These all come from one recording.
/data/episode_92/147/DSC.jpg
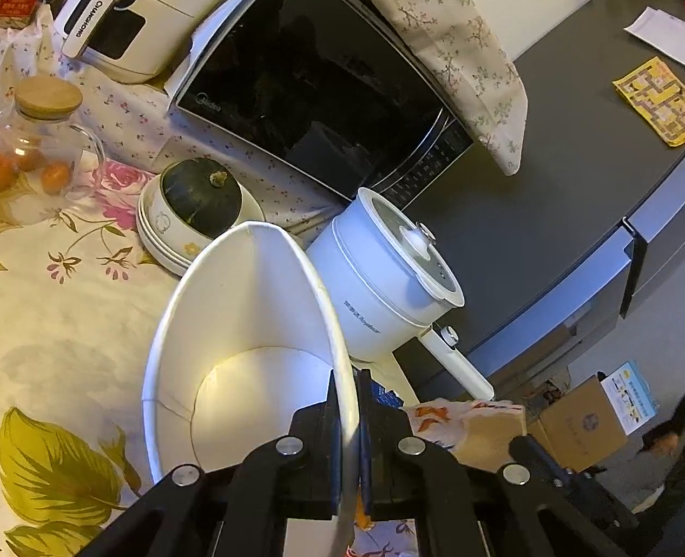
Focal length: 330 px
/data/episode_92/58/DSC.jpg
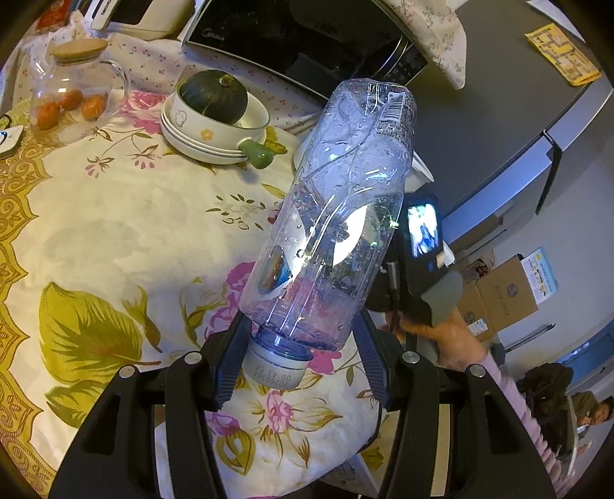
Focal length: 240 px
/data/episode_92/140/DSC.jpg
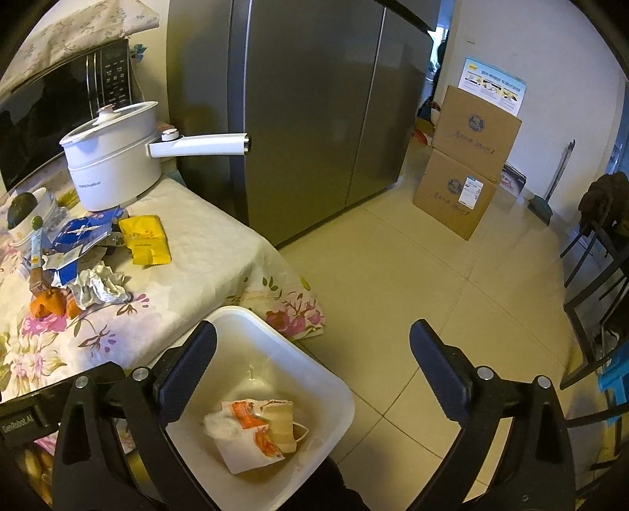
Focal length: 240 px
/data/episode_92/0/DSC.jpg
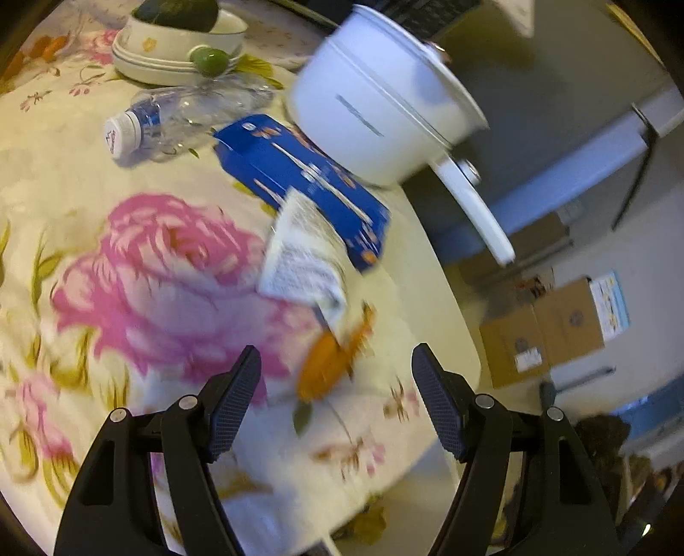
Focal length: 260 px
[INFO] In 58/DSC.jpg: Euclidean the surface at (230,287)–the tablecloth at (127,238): 0.120 metres
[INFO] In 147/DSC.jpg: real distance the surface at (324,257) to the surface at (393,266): 0.105 metres
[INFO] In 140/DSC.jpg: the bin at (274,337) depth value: 0.289 metres
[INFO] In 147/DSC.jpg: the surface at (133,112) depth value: 0.362 metres
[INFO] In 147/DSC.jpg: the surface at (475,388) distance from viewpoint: 0.548 metres
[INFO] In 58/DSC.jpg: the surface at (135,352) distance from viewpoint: 0.143 metres
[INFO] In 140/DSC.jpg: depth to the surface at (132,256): 0.282 metres
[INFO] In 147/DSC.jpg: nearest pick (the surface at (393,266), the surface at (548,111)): the surface at (393,266)
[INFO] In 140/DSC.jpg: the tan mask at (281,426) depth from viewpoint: 0.336 metres
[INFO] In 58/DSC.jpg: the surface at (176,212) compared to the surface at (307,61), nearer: the surface at (176,212)
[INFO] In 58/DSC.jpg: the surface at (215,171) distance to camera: 0.304 metres
